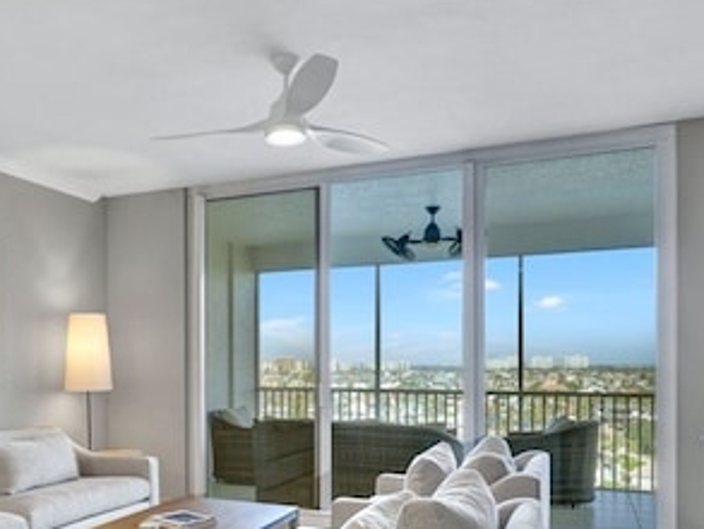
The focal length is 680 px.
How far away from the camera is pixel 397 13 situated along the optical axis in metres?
2.94

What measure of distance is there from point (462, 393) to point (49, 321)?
3.09 meters

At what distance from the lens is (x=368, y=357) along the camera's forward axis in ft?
16.4

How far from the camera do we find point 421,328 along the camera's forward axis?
488 centimetres

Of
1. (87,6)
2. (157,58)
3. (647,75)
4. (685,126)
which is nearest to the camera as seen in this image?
(87,6)

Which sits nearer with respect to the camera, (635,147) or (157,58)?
(157,58)

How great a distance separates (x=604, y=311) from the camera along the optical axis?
15.0 ft

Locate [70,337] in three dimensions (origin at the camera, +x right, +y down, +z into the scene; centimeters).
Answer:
(-217, 56, 493)

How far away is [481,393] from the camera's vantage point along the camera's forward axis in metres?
4.64

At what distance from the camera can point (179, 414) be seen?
5239mm

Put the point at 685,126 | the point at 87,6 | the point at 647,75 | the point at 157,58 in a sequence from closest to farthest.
1. the point at 87,6
2. the point at 157,58
3. the point at 647,75
4. the point at 685,126

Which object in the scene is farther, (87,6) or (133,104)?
(133,104)

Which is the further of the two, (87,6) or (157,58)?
(157,58)

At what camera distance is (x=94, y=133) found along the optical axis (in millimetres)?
4130

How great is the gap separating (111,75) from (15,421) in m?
2.63

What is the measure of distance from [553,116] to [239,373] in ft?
9.27

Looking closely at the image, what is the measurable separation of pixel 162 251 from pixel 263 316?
1.02 metres

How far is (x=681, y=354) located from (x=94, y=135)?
12.4 feet

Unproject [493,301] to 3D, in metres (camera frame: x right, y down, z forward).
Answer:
(0.91, 0.28, 4.74)

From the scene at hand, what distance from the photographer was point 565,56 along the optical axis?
11.4 feet

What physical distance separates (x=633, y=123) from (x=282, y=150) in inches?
82.9

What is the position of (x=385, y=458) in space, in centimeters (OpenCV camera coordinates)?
(23, 140, 482)

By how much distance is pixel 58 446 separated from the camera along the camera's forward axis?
4.16m
